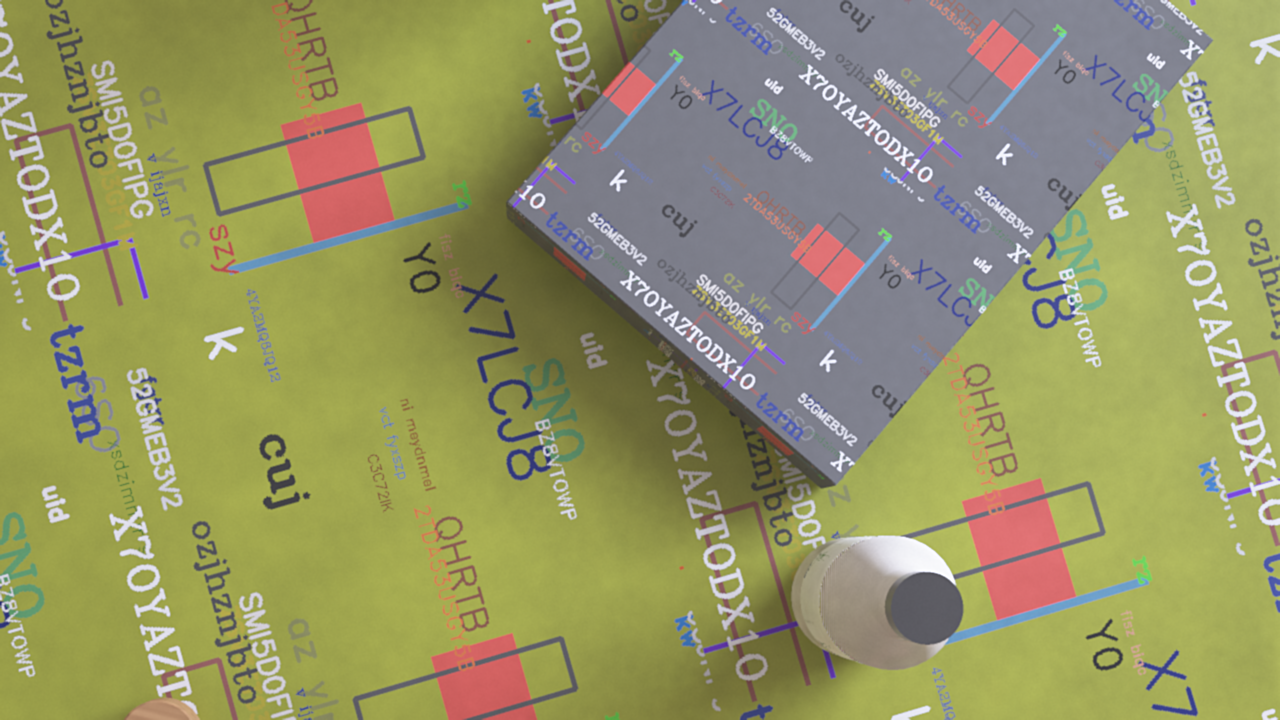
Q1. Which of the two, the bottle at (877, 600) or the box at (840, 187), is further from the camera?
A1. box

Q2. what depth is the point at (774, 6) at
Report lengths in cm. Just the number.
A2. 116.0

Q3. Measure the straight-line distance from the bottle at (877, 600) to the box at (840, 187). Report lengths in cm. Just the number.
A3. 24.0

Q4. Is distance camera to the point at (602, 374) smaller than 75 cm?
A4. No

Q5. Camera-to-point at (802, 351) range (cm)? Just the number.
A5. 114.7

Q6. Is the point at (874, 392) less than 90 cm out from the lens?
A6. No

